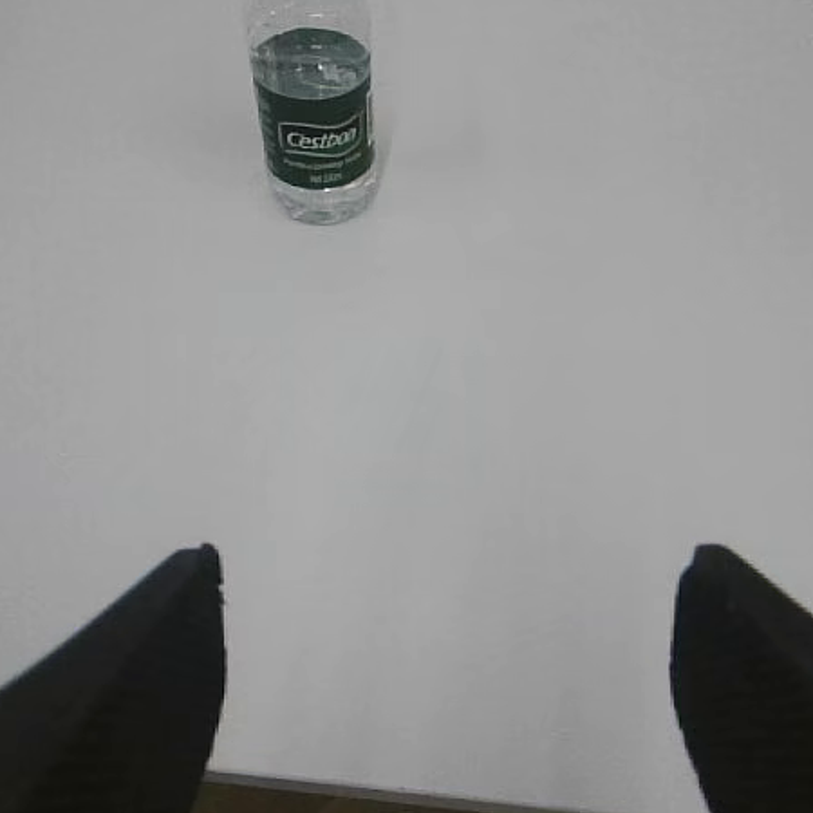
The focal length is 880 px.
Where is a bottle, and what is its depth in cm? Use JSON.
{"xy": [311, 121], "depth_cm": 44.8}
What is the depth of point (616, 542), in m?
0.382
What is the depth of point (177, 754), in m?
0.096
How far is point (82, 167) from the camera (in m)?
0.537
